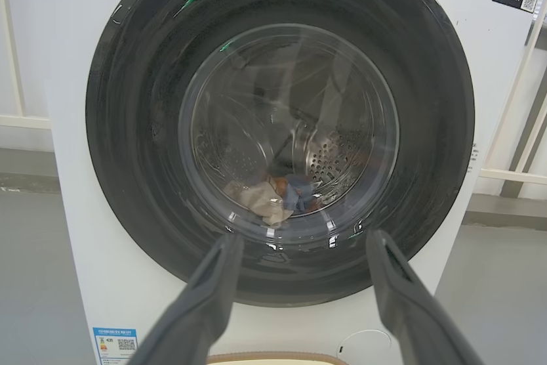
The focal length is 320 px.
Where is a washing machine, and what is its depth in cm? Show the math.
Pixel: (277, 85)
Edges: (58, 164), (481, 164)
Size in the image = 481 − 58 = 423 px
Physical size ≈ 55.8 cm
Depth = focal length × physical size ÷ size in the image = 320 × 55.8 ÷ 423 = 42.2 cm
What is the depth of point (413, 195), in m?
0.44
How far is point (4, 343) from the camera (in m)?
0.54
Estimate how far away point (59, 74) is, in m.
0.34
